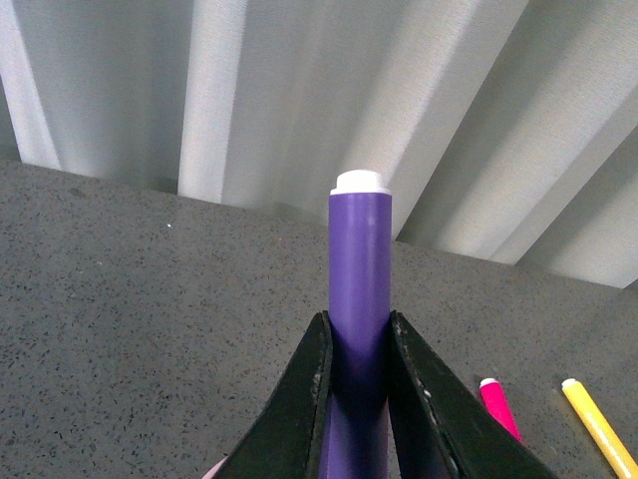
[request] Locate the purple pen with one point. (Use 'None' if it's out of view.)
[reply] [359, 270]
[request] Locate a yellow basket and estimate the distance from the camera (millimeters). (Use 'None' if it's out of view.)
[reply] None
